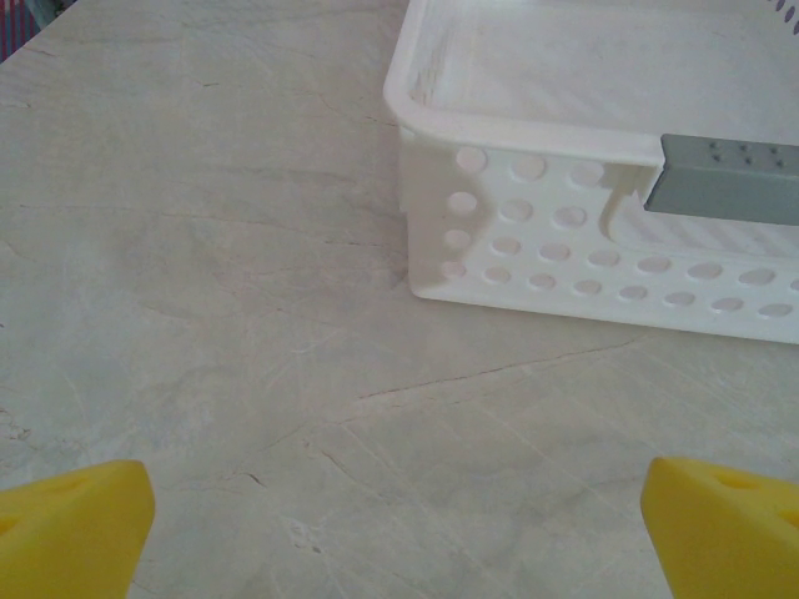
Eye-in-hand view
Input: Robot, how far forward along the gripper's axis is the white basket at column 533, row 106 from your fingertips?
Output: ~8.1 in.
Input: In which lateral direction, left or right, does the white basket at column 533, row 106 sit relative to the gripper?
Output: Right.
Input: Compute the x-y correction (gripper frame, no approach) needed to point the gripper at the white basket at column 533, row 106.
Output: Right by 2.9 in and up by 2.0 in.
